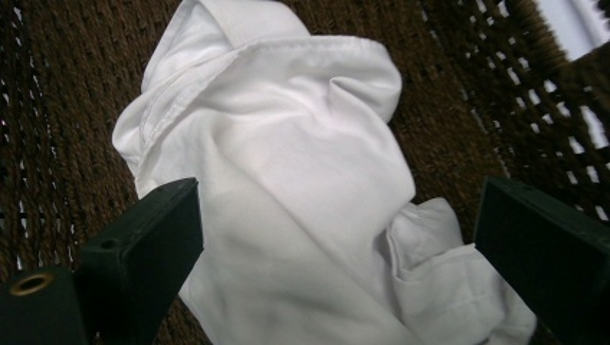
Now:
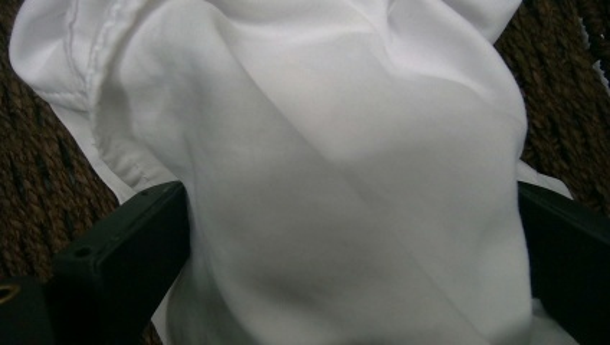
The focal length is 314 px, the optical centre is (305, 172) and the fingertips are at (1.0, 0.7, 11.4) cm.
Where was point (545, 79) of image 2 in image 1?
[439, 121]
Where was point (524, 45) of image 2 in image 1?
[424, 100]
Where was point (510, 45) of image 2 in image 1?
[414, 101]
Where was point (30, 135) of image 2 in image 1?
[118, 174]
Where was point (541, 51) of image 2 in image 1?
[434, 103]
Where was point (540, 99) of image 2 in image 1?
[435, 134]
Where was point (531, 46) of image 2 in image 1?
[429, 101]
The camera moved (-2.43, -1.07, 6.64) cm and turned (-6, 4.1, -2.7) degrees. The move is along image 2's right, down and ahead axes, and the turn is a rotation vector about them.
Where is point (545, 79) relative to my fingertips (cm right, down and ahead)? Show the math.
Match in image 1: (439, 121)
Lens distortion: small
With the camera's turn undone = (439, 121) rotated by (6, -4.1, 2.7) degrees = (419, 94)
Disparity in x = 419 − 545 = -126 px
Pixels from centre = 419 − 305 = 114 px
Depth = (focal length × move right − pixels from centre × move ahead) / disparity = (314 × (-2.43) − 114 × 6.64) / (-126) = (-763.02 − 756.96) / (-126) = -1519.98 / (-126) = 12.1 cm
Right of the camera ≈ 9.4 cm
Down from the camera ≈ -3.6 cm
Offset = (right, down, depth) − fingertips = (9.4, -3.6, 12.1) − (1.0, 0.7, 11.4) = (8.4, -4.3, 0.7) cm
Between the fingers? no
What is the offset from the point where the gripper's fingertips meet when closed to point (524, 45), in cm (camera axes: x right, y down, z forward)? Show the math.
Match in image 1: (424, 100)
Lens distortion: small
With the camera's turn undone = (424, 100) rotated by (6, -4.1, 2.7) degrees = (406, 72)
Disparity in x = 406 − 524 = -118 px
Pixels from centre = 406 − 305 = 101 px
Depth = (focal length × move right − pixels from centre × move ahead) / disparity = (314 × (-2.43) − 101 × 6.64) / (-118) = (-763.02 − 670.64) / (-118) = -1433.66 / (-118) = 12.1 cm
Right of the camera ≈ 8.6 cm
Down from the camera ≈ -5.0 cm
Offset = (right, down, depth) − fingertips = (8.6, -5.0, 12.1) − (1.0, 0.7, 11.4) = (7.6, -5.7, 0.7) cm
Between the fingers? no
